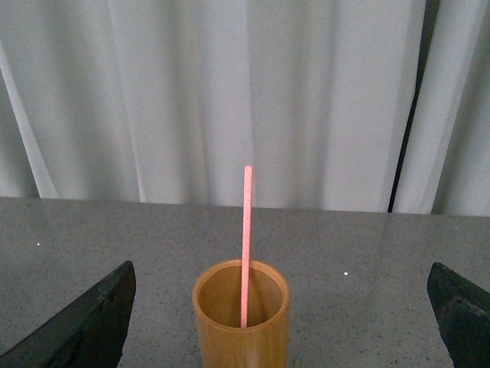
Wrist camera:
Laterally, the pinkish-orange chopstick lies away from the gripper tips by 0.8 centimetres to the left.
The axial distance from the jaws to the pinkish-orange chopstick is 18.0 centimetres.
